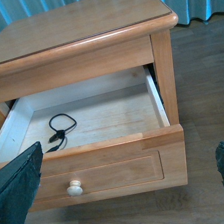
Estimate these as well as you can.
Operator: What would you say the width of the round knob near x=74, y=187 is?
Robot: 2.2 cm
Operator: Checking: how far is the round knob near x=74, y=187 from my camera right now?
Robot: 33.2 cm
